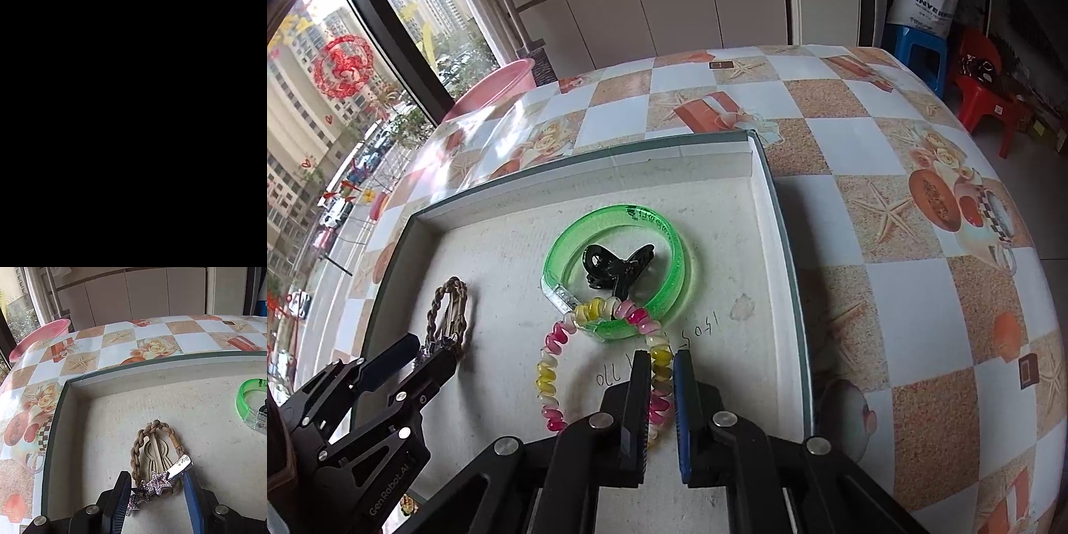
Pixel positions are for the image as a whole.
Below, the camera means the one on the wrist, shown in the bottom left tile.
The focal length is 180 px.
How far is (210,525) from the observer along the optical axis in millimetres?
56

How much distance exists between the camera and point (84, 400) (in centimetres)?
20.4

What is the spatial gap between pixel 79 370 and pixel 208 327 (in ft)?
0.81

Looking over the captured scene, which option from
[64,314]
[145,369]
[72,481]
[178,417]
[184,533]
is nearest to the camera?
[184,533]

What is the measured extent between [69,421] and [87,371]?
106 millimetres

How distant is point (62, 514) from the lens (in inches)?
4.22

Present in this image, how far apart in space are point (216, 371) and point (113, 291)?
1.24m

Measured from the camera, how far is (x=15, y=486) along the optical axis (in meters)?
0.14

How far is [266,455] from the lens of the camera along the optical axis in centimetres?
11.8

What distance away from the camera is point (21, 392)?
0.822ft

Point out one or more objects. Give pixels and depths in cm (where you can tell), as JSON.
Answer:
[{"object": "silver star hair clip", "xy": [161, 482], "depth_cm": 11.7}, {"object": "pink basin", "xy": [32, 337], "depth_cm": 95.4}, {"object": "brown braided bracelet", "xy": [155, 446]}, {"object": "shallow tray", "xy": [228, 359], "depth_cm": 18.4}]

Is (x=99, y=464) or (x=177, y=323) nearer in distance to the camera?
(x=99, y=464)

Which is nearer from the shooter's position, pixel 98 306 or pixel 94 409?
pixel 94 409

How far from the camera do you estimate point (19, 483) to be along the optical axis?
0.466 ft

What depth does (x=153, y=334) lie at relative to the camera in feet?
1.02

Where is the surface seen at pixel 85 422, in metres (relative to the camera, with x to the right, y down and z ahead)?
(-0.051, 0.023, 0.185)

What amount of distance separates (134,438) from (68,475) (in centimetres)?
6.8

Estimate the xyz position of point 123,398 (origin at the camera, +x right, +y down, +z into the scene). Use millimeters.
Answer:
(-10, -2, 199)
